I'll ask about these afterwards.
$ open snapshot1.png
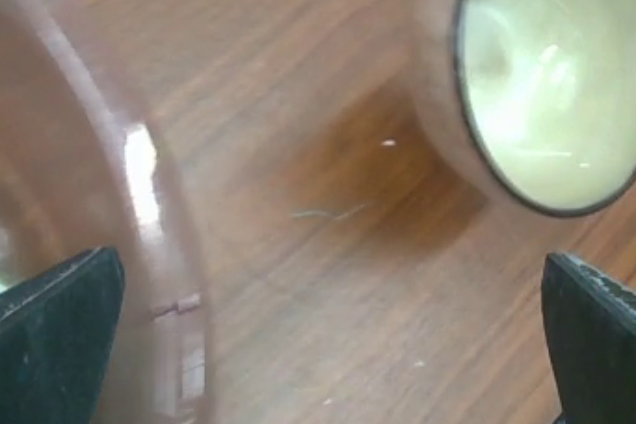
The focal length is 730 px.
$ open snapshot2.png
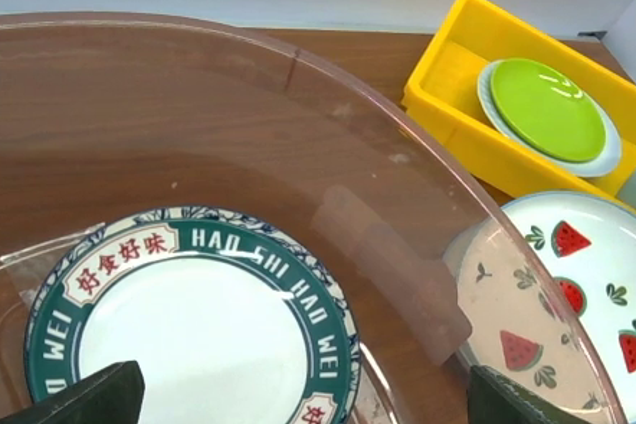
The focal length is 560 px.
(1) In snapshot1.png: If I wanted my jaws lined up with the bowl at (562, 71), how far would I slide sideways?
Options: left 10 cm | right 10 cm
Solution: right 10 cm
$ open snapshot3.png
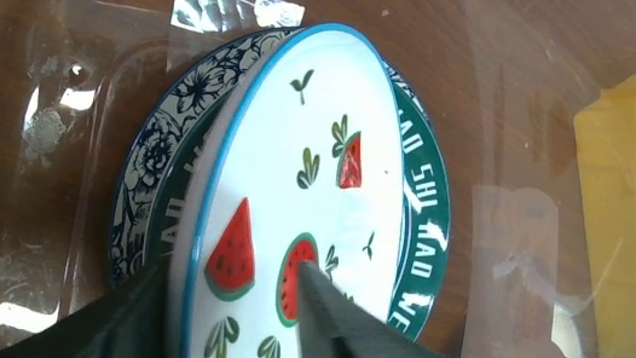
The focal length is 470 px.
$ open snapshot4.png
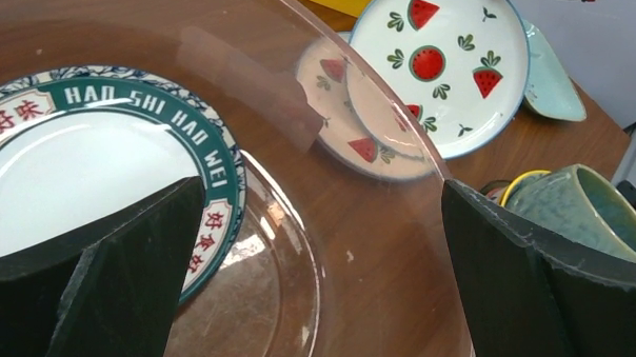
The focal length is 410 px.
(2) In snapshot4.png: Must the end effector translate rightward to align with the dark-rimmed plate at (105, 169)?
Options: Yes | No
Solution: No
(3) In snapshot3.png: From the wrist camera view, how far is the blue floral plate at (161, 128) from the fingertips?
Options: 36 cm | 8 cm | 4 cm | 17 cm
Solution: 8 cm
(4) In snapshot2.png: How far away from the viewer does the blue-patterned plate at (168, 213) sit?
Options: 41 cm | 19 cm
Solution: 41 cm
